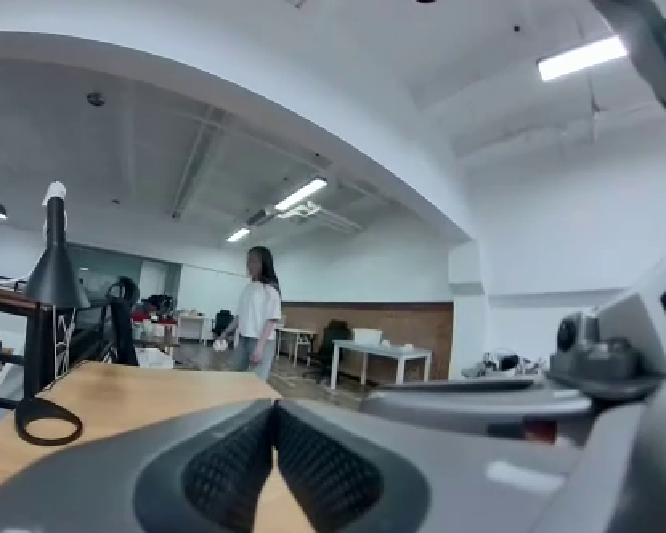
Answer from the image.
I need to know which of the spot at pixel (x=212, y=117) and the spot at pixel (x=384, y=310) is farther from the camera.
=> the spot at pixel (x=384, y=310)
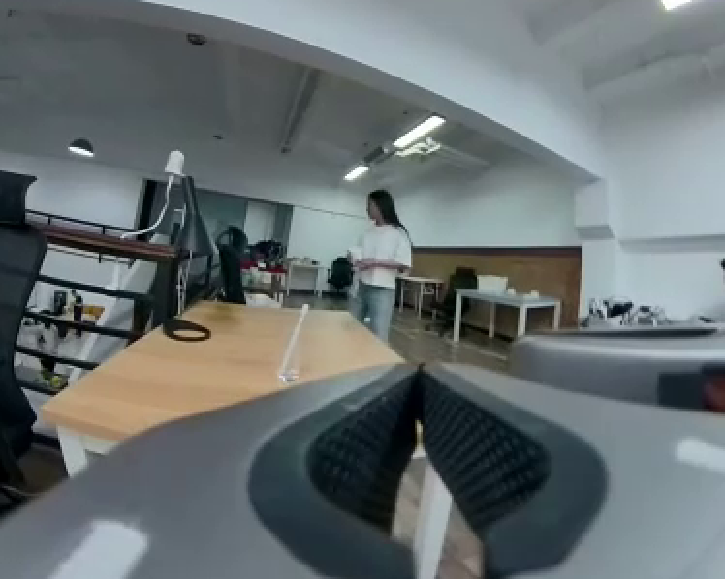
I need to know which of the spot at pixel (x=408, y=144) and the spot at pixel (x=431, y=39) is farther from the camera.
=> the spot at pixel (x=408, y=144)
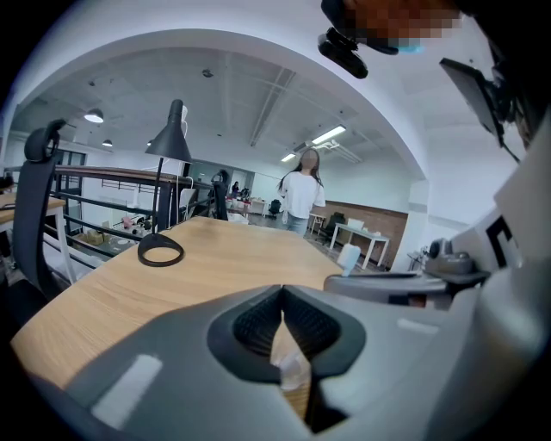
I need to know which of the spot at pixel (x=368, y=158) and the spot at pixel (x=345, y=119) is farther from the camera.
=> the spot at pixel (x=368, y=158)
